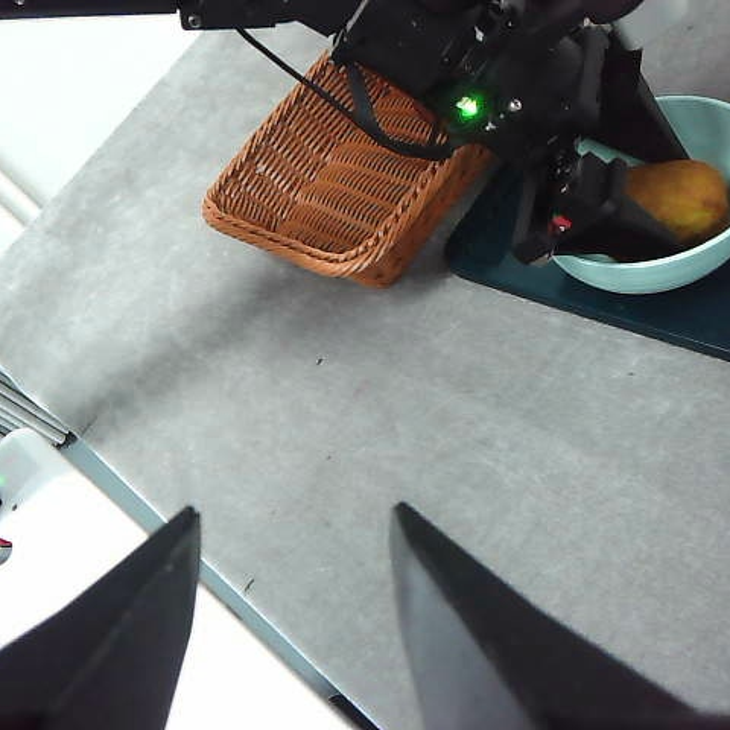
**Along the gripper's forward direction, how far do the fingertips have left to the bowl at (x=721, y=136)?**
28.2 centimeters

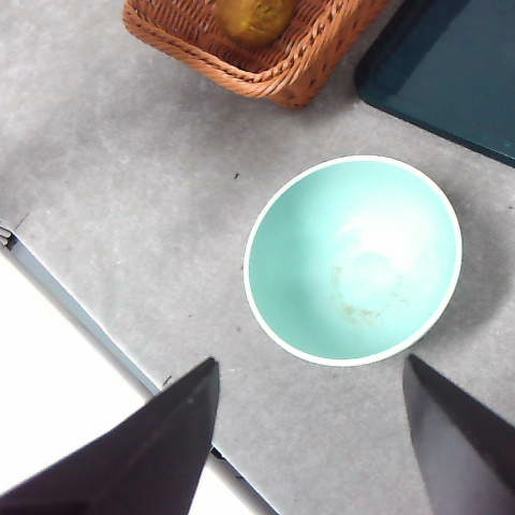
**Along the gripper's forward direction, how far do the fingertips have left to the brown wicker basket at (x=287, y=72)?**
22.9 centimeters

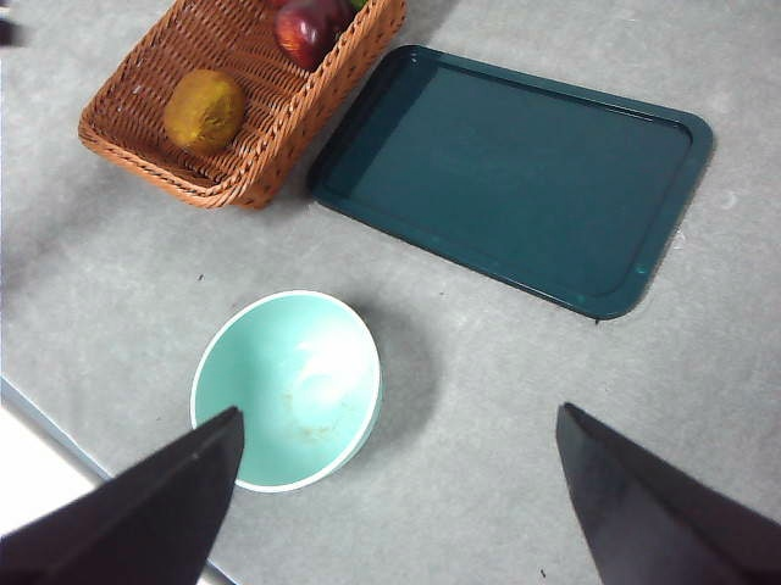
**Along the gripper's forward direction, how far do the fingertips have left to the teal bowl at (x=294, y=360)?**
24.1 centimeters

